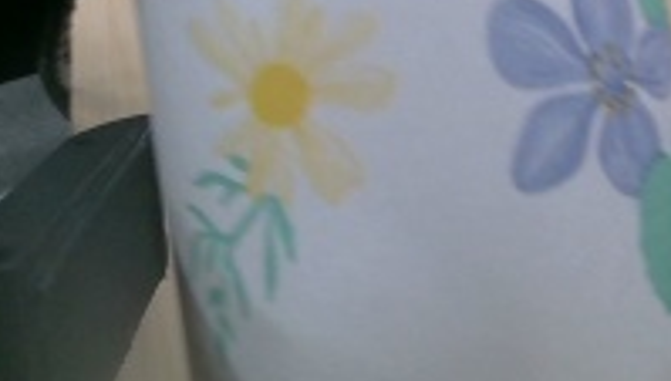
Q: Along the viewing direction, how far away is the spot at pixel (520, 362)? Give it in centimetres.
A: ~8.0 centimeters
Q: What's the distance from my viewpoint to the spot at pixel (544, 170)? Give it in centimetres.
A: ~7.7 centimeters
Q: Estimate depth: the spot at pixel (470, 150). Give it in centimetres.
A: ~7.6 centimeters
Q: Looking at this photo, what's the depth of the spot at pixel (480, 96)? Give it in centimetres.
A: ~7.6 centimeters
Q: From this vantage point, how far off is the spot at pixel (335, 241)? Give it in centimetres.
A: ~8.0 centimeters
